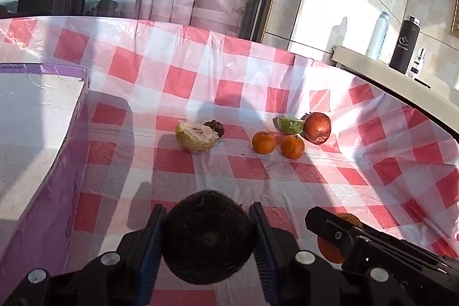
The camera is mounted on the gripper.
If the black bottle at pixel (405,44) slid sideways at a constant speed, which way, left or right, would get it out of the photo later?
Answer:
left
If the black bottle at pixel (405,44) slides right in the image, does the sideways gap between it and the red pomegranate get smaller?
Answer:
no
If the photo were cut vertically halfway between the red pomegranate and the dark round fruit at pixel (206,242), would the dark round fruit at pixel (206,242) be on the right or left piece?
Answer:
left
